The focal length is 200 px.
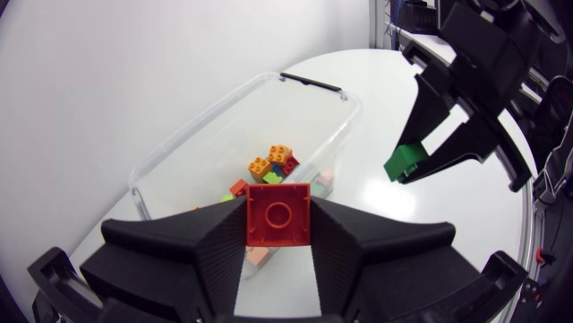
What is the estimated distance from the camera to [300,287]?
0.246 meters

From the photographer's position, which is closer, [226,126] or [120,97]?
[226,126]

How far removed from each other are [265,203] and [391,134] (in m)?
0.417

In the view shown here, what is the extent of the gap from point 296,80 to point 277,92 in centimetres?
5.6

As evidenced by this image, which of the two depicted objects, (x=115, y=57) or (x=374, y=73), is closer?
(x=115, y=57)

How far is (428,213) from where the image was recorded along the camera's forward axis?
10.74 inches

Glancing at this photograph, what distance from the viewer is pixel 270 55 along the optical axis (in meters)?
0.659

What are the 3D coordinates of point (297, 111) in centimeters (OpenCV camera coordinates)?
(3.3, -5.9, 33.9)

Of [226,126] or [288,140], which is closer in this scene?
[226,126]

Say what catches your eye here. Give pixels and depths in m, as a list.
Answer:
- container [178, 152]: 0.268 m
- red brick [278, 214]: 0.100 m

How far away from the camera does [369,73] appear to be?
2.031 feet

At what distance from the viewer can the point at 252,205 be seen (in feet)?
0.326

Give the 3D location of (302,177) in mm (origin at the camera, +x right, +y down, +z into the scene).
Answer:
(21, 28, 179)

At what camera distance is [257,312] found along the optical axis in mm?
226

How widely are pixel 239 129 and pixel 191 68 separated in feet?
0.945

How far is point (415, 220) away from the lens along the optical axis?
0.273 metres

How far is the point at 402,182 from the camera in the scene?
0.149 meters

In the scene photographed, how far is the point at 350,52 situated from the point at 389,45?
0.810 meters
